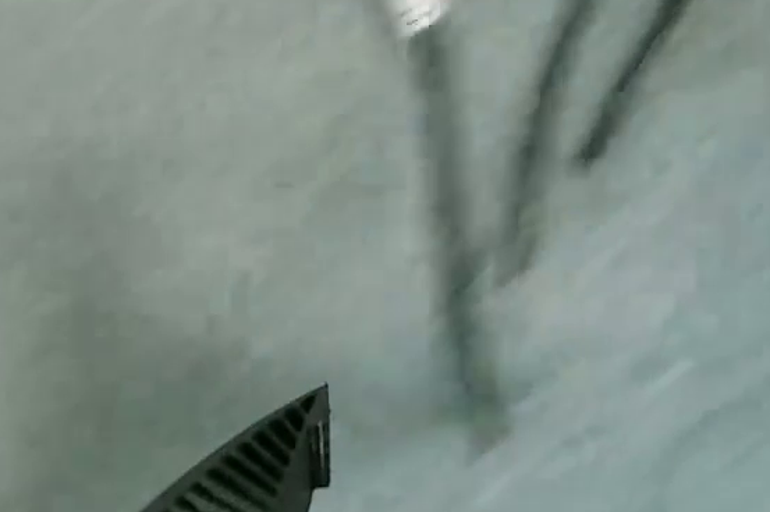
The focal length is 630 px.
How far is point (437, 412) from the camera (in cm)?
19.6
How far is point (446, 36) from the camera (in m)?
0.195
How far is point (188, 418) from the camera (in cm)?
22.7
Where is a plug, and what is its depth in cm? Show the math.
Position in the image: (411, 3)
Edges: (390, 9), (447, 9)
Size in the image = 447 - 390 = 57 px
True size ≈ 1.8 cm
Depth = focal length · true size / size in the image = 630 · 1.8 / 57 = 19.9 cm
